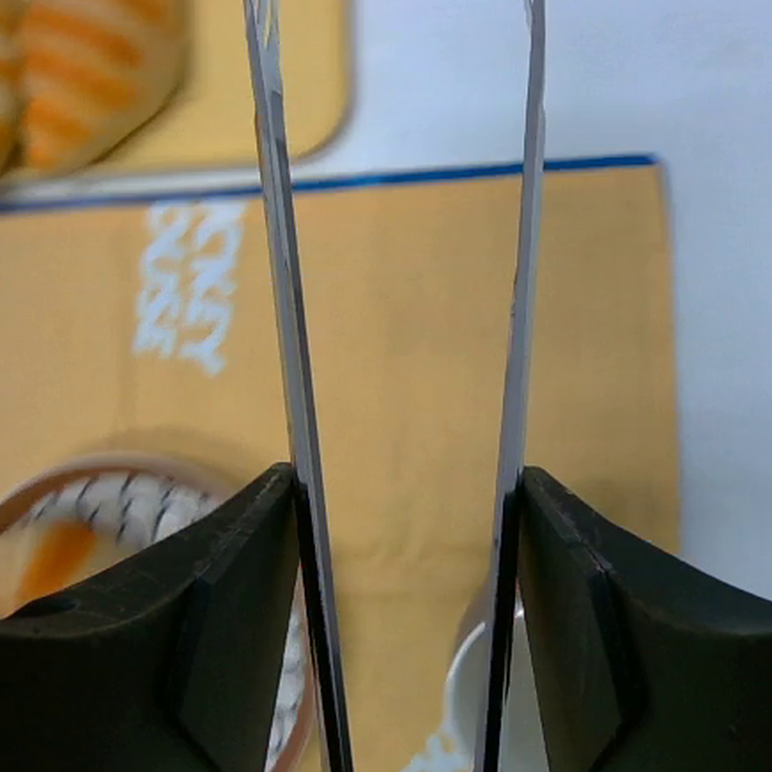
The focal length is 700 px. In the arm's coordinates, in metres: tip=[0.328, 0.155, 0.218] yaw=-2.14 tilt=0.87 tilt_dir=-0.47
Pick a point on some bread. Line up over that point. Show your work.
Bread: pixel (101, 29)
Going straight down, the gripper lands at: (458, 425)
Offset right in the image ≈ -0.168 m
Offset up in the image ≈ 0.193 m
Image right, in the arm's axes = (cos(yaw), sin(yaw)) = (cos(-2.14), sin(-2.14)) = (-0.539, -0.842)
Image up, in the arm's axes = (-sin(yaw), cos(yaw)) = (0.842, -0.539)
Move = offset right × image right + offset up × image up = -0.168 × (-0.539, -0.842) + 0.193 × (0.842, -0.539) = (0.253, 0.037) m
Goal = tip + move = (0.328, 0.155) + (0.253, 0.037) = (0.581, 0.192) m
Length of the move = √(0.253² + 0.037²) = 0.256 m
Lined up before the move (within 0.02 m)? 0.256 ≥ 0.02, so no
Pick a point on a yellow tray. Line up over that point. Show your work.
Yellow tray: pixel (204, 128)
Going straight down, the gripper lands at: (458, 425)
Offset right in the image ≈ -0.136 m
Offset up in the image ≈ 0.160 m
Image right, in the arm's axes = (cos(yaw), sin(yaw)) = (cos(-2.14), sin(-2.14)) = (-0.539, -0.842)
Image up, in the arm's axes = (-sin(yaw), cos(yaw)) = (0.842, -0.539)
Move = offset right × image right + offset up × image up = -0.136 × (-0.539, -0.842) + 0.160 × (0.842, -0.539) = (0.208, 0.028) m
Goal = tip + move = (0.328, 0.155) + (0.208, 0.028) = (0.536, 0.183) m
Length of the move = √(0.208² + 0.028²) = 0.210 m
Lined up before the move (within 0.02 m)? 0.210 ≥ 0.02, so no
